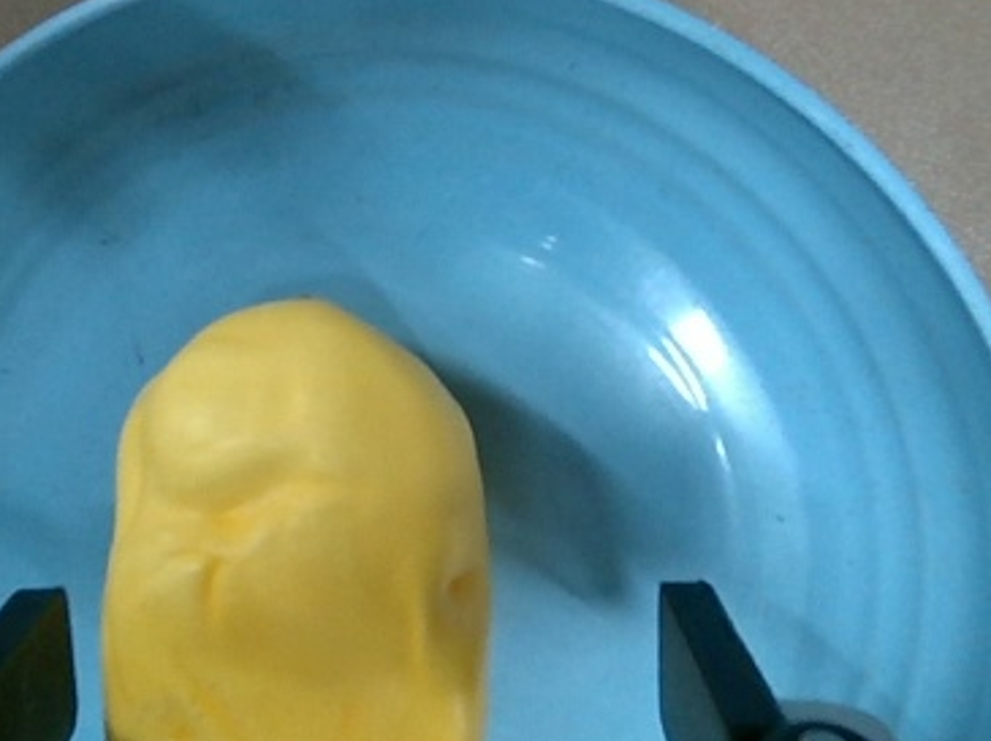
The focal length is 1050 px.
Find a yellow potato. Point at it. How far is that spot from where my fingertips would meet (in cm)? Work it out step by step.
Where the fingertips would meet: at (366, 623), depth: about 16.4 cm
Yellow potato: at (300, 560), depth: about 12.1 cm
Forward = object depth - fingertip depth = 12.1 - 16.4 = -4.3 cm
Right of the fingertips: about -0.5 cm
Down from the fingertips: about -2.3 cm
Straight-line distance = sqrt(forward^2 + right^2 + down^2) = sqrt((-4.3)^2 + (-0.5)^2 + (-2.3)^2) = 4.9 cm
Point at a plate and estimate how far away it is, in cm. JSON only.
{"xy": [734, 370], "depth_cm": 15.8}
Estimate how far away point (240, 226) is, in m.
0.165
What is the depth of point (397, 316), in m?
0.165
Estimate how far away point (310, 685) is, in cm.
12.1
